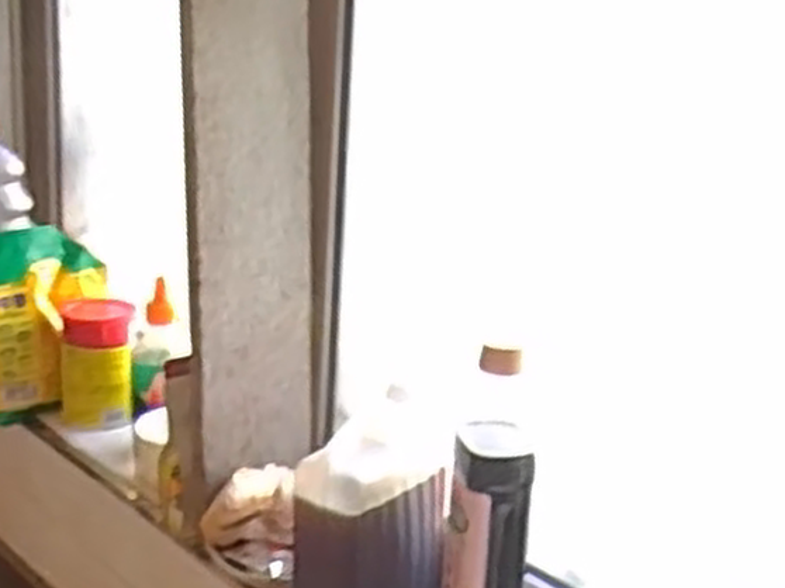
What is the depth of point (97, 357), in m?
1.071
